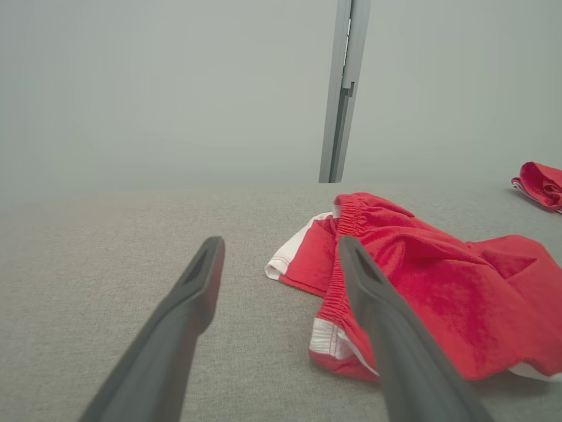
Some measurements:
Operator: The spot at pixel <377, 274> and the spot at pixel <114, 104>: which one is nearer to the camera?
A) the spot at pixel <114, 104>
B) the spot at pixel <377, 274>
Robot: B
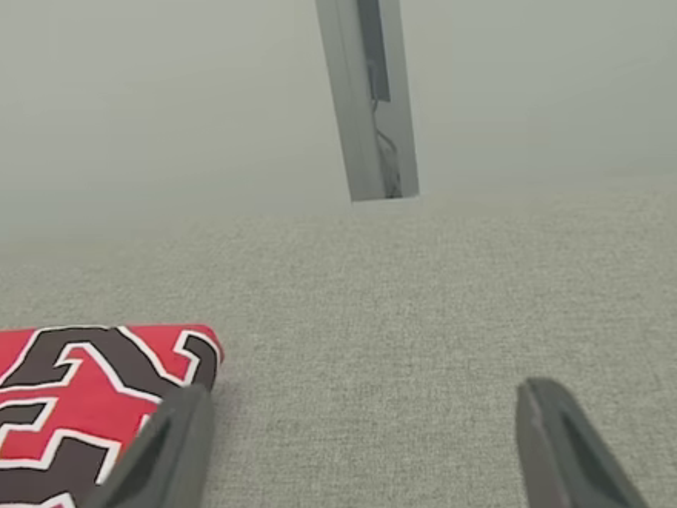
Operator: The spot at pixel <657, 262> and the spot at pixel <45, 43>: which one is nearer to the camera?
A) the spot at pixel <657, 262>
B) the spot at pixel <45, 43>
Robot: A
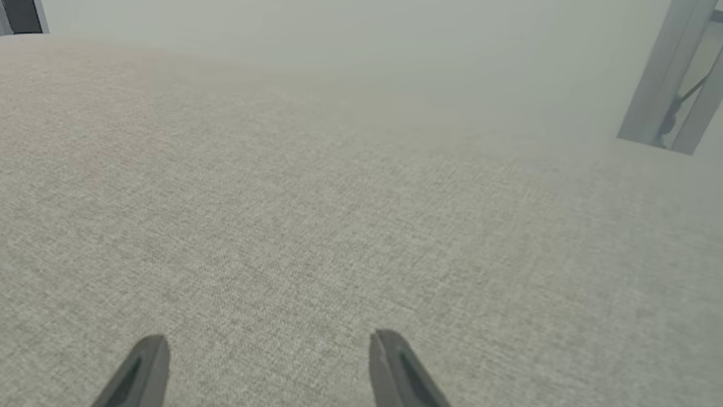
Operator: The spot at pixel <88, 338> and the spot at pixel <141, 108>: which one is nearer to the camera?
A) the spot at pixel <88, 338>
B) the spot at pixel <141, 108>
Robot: A
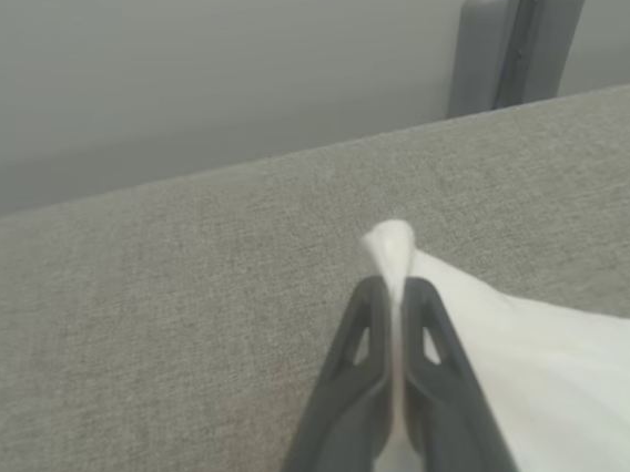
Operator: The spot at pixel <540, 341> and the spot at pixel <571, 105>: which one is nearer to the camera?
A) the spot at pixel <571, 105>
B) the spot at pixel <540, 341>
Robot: B
